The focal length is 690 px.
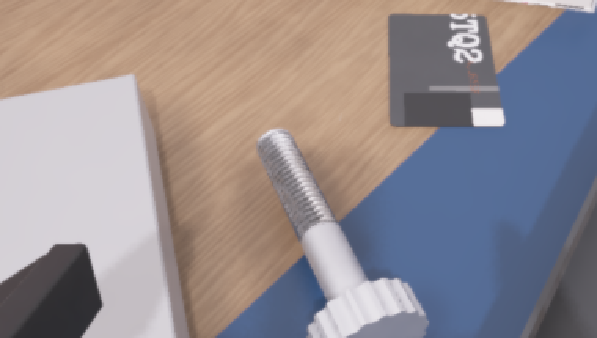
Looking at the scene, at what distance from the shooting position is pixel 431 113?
12.52 inches

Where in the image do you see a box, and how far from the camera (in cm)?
(2,220), 25.5 cm

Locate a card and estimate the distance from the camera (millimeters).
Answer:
(442, 71), 337 millimeters

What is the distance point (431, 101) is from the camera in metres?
0.324

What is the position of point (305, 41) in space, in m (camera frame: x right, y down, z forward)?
(0.005, -0.067, 0.363)

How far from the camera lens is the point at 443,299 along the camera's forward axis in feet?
0.834

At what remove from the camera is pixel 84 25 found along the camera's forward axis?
384 mm

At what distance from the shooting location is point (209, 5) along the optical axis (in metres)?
0.390

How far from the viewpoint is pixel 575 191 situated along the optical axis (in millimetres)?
281

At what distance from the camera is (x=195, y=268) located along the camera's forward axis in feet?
0.909

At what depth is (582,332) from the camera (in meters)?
0.236

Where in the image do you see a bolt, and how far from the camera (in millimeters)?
[363, 313], 212 millimeters
